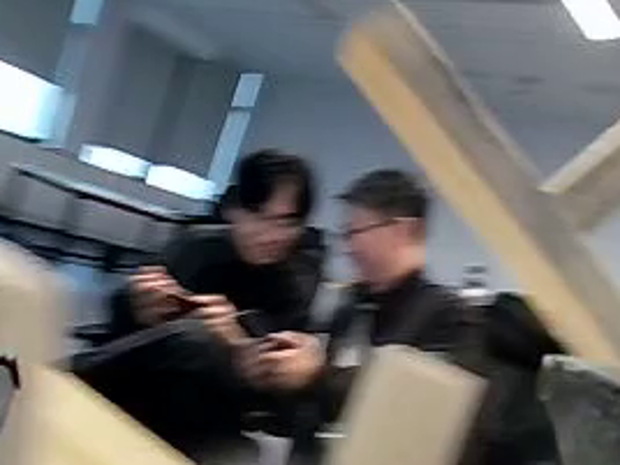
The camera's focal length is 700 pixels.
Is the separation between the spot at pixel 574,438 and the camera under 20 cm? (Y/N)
Y
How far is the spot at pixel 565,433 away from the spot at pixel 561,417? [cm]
0.2 cm
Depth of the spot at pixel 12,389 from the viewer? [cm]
9.4 cm
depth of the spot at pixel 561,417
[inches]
3.7 in
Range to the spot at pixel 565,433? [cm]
9.4 cm
